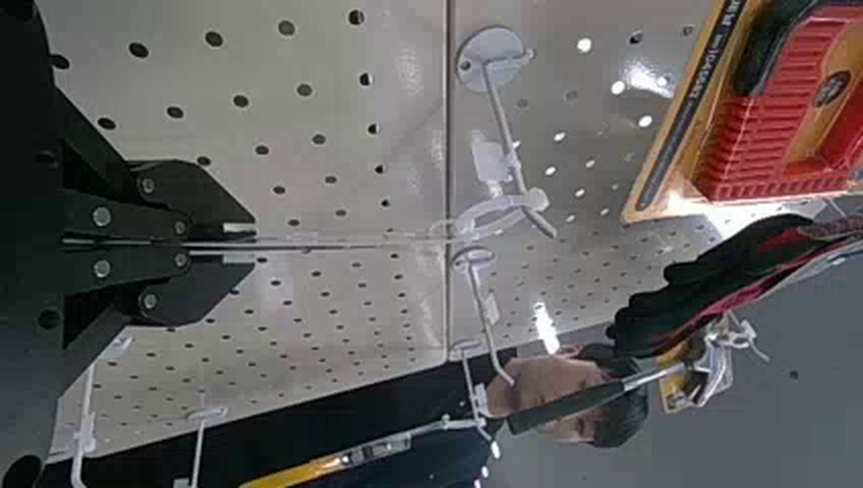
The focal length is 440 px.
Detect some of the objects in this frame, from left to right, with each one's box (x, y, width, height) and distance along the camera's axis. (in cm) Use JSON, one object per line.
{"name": "white metal pegboard hook", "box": [175, 407, 53, 81], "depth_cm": 45.7}
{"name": "white metal pegboard hook", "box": [452, 246, 63, 140], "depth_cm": 35.2}
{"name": "white metal pegboard hook", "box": [452, 340, 41, 101], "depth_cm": 49.6}
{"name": "white metal pegboard hook", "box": [456, 26, 102, 214], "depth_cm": 21.2}
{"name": "black handled metal tool", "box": [507, 348, 201, 87], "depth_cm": 47.9}
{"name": "black red glove", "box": [607, 216, 256, 142], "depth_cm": 29.2}
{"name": "red plastic tool", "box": [696, 0, 167, 201], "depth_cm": 15.1}
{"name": "white metal pegboard hook", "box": [716, 311, 55, 51], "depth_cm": 49.3}

